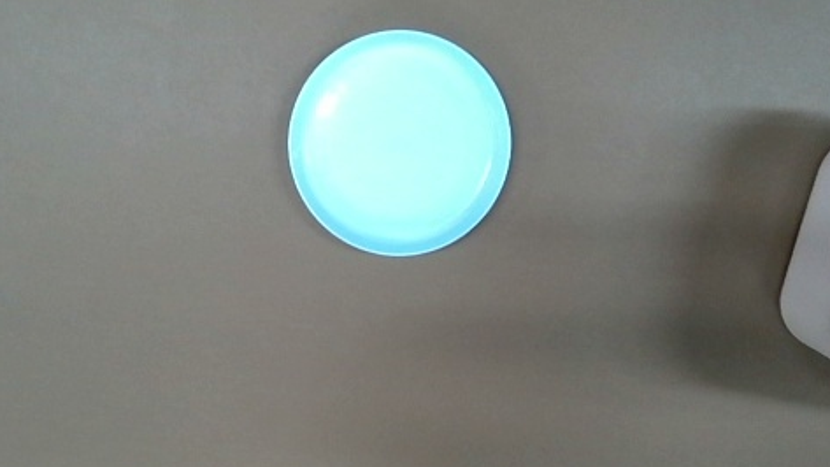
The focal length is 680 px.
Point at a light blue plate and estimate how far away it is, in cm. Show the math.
Position in the image: (399, 132)
Edges: (399, 30), (399, 255)
Size in pixels = 255 - 30 = 225 px
Real size ≈ 18.6 cm
Distance = focal length * real size / size in pixels = 680 * 18.6 / 225 = 56.2 cm
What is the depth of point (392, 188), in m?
0.588
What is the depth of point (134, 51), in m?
0.567
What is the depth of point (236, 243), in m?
0.599
